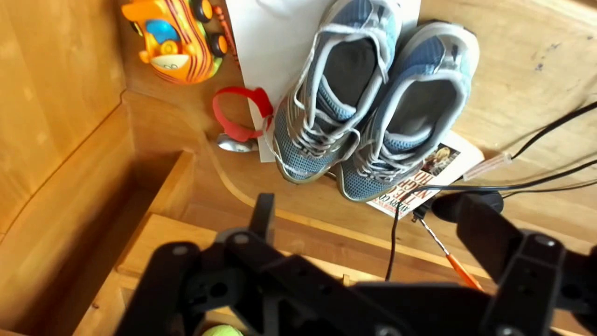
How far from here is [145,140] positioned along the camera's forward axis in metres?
0.559

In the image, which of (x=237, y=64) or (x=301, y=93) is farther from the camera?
(x=237, y=64)

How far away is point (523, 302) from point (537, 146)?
0.486 meters

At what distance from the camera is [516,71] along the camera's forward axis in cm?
40.5

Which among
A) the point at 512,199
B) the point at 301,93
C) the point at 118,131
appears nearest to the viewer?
the point at 301,93

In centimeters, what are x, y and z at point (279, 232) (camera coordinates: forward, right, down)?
(67.0, -4.2, 12.3)

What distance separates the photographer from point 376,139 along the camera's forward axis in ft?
1.202

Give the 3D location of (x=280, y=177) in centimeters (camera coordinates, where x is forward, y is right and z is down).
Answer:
(59.8, -3.6, 1.4)

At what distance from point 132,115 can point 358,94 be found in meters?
0.360

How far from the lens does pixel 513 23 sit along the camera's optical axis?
0.368 metres

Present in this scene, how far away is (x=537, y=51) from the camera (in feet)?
1.262

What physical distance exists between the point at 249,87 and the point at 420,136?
234 mm

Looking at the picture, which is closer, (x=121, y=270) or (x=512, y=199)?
(x=121, y=270)

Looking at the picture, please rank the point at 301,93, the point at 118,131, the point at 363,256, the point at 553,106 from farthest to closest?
the point at 363,256 → the point at 118,131 → the point at 553,106 → the point at 301,93

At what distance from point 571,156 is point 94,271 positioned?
28.44 inches

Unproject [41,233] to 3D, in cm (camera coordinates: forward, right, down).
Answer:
(40.2, -30.4, 7.5)

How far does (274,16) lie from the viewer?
398 millimetres

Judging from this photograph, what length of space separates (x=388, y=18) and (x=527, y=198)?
39.8 cm

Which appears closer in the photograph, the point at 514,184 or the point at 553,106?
the point at 553,106

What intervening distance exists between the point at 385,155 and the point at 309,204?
28.3 cm

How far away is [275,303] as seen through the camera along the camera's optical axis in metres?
0.096

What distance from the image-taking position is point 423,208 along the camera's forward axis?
57.2cm

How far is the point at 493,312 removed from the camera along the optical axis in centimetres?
7.5
